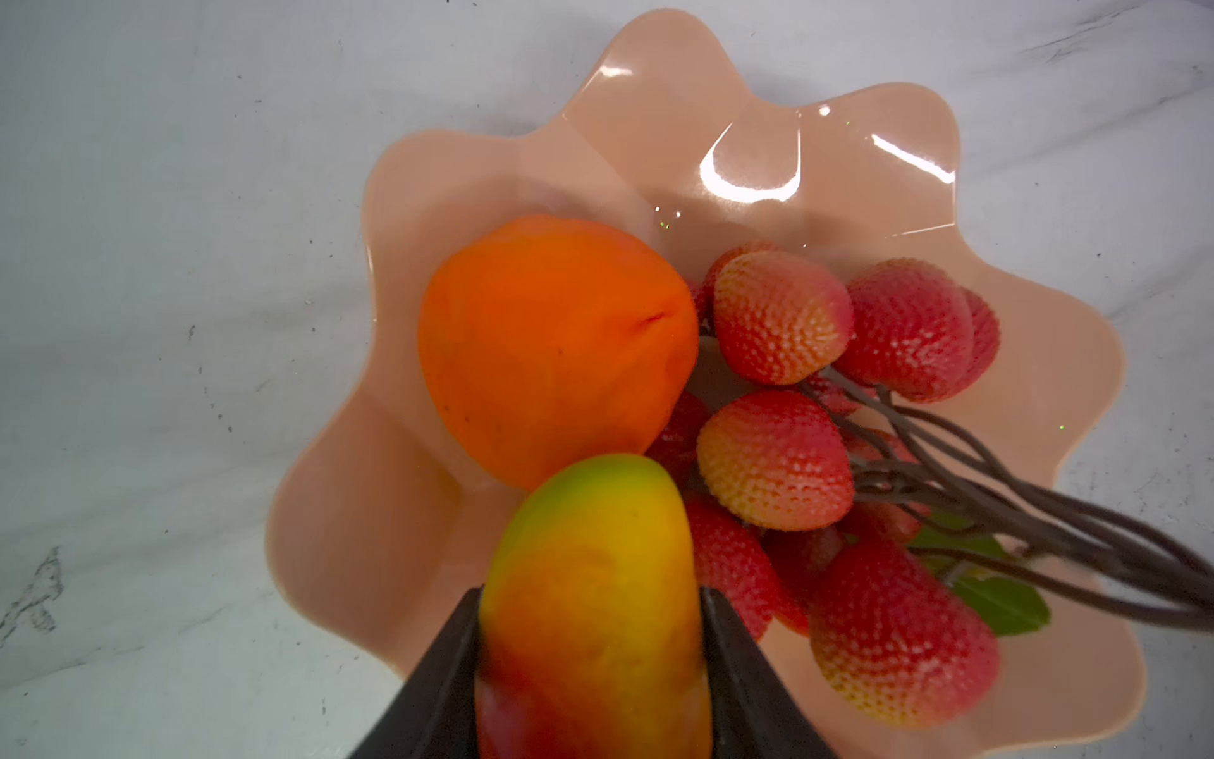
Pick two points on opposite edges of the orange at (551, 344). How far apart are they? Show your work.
Real span ≈ 7.4 cm
Endpoints: (427, 385), (692, 299)
Span in pixels = sqrt((692 - 427)^2 + (385 - 299)^2) = 279 px
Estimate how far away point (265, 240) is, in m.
0.18
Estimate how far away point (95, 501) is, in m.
0.15
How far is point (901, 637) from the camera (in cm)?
10.5
